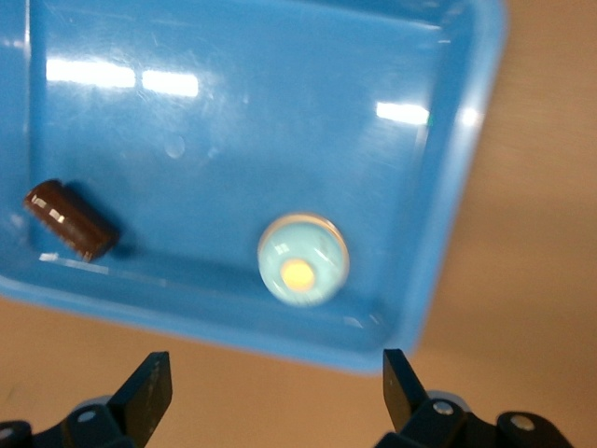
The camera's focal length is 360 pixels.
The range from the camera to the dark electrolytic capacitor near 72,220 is 0.257 m.
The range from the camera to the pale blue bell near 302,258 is 0.232 m.
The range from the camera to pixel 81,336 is 0.309 m.
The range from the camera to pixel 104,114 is 0.261 m.
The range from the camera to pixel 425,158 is 0.242 m.
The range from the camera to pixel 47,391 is 0.325 m.
